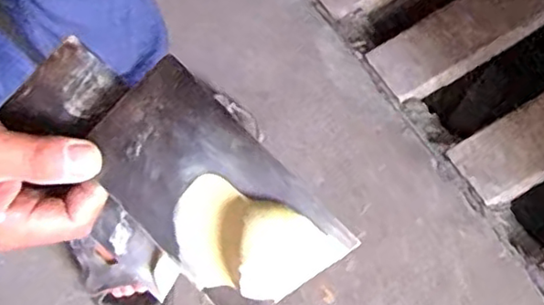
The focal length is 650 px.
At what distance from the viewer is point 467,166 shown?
976mm

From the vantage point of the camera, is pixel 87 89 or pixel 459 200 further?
pixel 459 200

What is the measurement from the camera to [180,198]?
0.326 metres

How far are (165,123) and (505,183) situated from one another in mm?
751

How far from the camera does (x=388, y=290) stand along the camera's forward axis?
0.887m

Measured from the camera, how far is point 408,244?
92.0cm

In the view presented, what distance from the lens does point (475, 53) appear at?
1.057 m

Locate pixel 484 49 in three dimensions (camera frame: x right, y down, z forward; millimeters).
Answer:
(345, -167, 1056)

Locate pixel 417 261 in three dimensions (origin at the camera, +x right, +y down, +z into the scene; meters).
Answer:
(0.203, 0.153, 0.906)

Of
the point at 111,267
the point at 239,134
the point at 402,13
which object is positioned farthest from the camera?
the point at 402,13

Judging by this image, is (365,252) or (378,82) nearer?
(365,252)

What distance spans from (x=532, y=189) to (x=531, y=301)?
0.737 ft

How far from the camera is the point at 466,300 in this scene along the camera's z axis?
87.6 centimetres

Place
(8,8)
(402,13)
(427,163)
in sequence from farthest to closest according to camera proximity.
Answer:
(402,13) > (427,163) > (8,8)

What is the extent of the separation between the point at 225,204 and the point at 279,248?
3.5cm

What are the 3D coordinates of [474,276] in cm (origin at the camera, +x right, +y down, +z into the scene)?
(27.9, 17.1, 89.1)

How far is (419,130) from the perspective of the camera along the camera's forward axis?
101.3 cm

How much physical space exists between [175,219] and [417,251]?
2.131 feet

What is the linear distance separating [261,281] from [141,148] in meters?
0.091

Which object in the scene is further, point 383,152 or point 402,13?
point 402,13

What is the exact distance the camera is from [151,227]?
324 mm

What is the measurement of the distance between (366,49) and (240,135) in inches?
31.57

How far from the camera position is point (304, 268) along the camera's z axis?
0.314 m
